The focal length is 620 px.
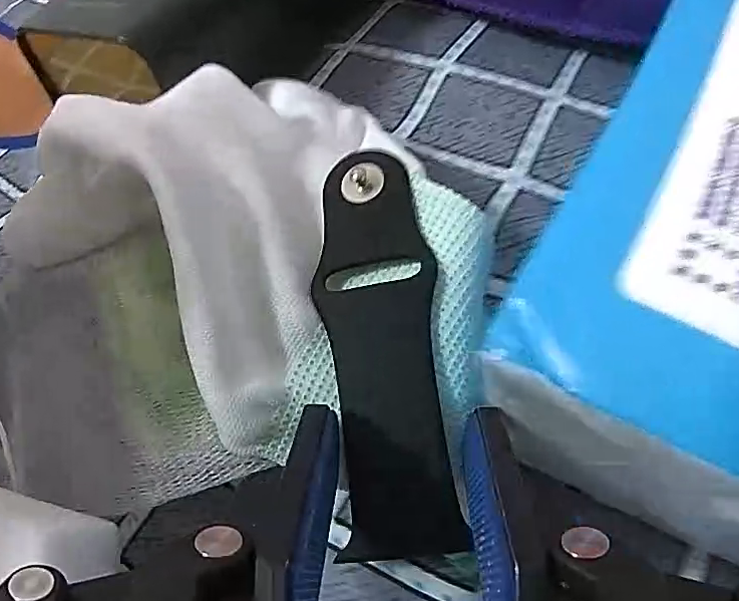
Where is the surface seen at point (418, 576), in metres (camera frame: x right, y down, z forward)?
(0.010, 0.062, 0.129)

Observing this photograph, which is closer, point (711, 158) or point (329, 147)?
point (711, 158)

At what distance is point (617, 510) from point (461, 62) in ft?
0.537

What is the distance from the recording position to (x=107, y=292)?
0.149 m

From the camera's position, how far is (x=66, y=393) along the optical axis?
152mm

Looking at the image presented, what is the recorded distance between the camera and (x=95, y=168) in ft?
0.450

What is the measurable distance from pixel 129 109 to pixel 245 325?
2.47 inches

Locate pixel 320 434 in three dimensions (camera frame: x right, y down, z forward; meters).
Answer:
(-0.009, 0.024, 0.108)

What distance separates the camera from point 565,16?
0.200m

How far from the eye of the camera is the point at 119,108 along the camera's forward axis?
5.42 inches

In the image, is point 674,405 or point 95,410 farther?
point 95,410

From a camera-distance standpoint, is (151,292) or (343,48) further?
(343,48)

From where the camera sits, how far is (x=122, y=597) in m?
0.072

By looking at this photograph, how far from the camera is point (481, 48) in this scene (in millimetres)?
217

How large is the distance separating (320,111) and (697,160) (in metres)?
0.102

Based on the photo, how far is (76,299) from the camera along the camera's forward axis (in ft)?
0.504

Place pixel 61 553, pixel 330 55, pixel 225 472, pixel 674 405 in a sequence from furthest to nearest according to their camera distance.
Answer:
1. pixel 330 55
2. pixel 225 472
3. pixel 61 553
4. pixel 674 405

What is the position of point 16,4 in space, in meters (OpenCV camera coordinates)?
(-0.234, -0.188, 0.323)

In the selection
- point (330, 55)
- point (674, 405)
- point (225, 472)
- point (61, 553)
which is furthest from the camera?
point (330, 55)

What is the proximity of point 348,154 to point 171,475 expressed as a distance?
0.089m

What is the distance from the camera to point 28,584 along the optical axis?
67 mm

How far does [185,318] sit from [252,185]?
3.4cm

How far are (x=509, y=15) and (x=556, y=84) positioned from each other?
35 millimetres
